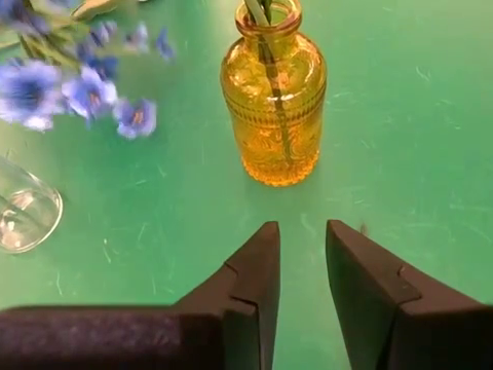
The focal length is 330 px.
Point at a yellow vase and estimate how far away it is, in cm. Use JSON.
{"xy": [272, 65], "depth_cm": 17.0}
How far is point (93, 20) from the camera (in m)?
0.384
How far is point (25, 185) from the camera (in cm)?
27.6
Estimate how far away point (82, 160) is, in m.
0.287
